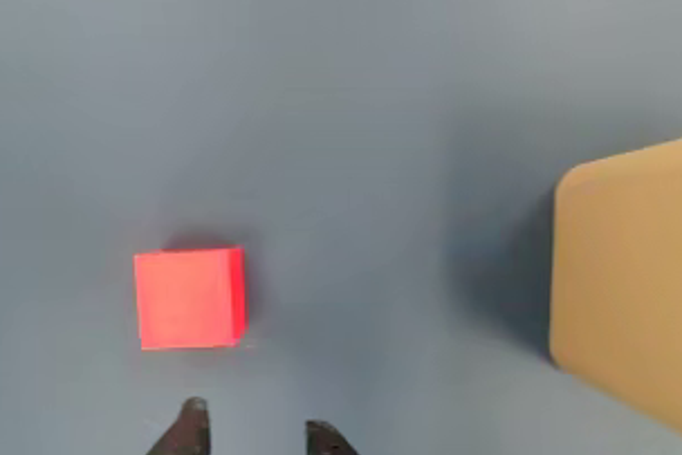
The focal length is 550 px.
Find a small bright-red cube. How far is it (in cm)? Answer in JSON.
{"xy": [187, 290], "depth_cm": 16.3}
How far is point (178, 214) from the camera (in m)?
0.186
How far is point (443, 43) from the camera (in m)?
0.174
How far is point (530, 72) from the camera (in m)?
0.172
